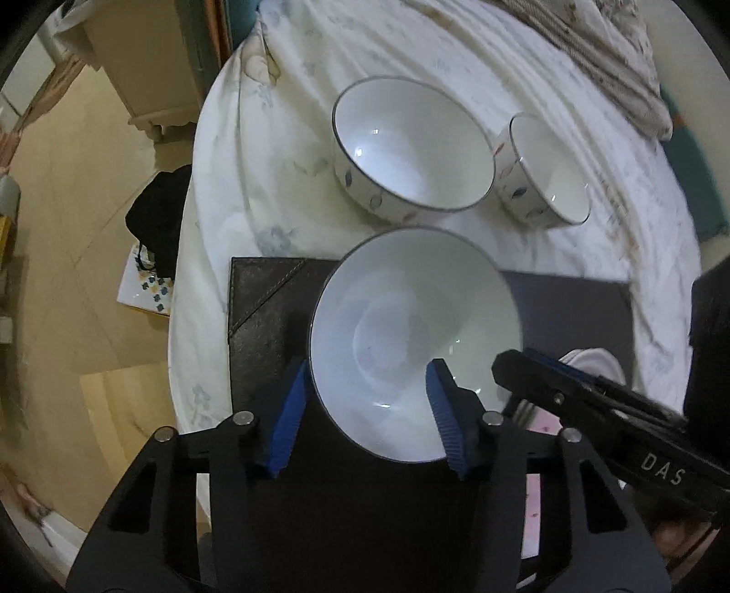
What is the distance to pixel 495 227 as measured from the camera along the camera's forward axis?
21.6 cm

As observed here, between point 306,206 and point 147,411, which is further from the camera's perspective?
point 147,411

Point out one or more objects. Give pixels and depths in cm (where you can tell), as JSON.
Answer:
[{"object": "dark mat", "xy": [264, 310], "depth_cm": 16.2}, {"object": "floor", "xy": [82, 228]}, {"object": "white bowl", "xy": [413, 337], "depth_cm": 16.4}, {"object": "large bowl", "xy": [413, 146], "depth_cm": 19.6}, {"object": "small bowl", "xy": [545, 171], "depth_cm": 23.5}]

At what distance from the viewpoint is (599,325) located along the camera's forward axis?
0.240 metres

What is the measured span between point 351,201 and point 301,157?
50 millimetres

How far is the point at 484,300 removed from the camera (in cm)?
14.6

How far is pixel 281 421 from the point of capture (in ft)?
0.259

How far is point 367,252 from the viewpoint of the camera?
0.406 ft

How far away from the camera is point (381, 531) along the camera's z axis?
154 mm

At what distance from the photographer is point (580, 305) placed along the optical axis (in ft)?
0.767

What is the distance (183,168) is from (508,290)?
46.6 centimetres

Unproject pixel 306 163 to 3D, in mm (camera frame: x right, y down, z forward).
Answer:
(-43, -91, 181)

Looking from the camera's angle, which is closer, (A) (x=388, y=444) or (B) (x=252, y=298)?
(A) (x=388, y=444)

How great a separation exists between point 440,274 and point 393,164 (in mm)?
101

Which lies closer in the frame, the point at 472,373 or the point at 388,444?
the point at 388,444

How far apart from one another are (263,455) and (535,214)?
0.234 meters

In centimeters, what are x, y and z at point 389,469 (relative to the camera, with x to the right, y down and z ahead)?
(1.5, 12.0, 16.4)

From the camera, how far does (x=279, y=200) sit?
0.172m
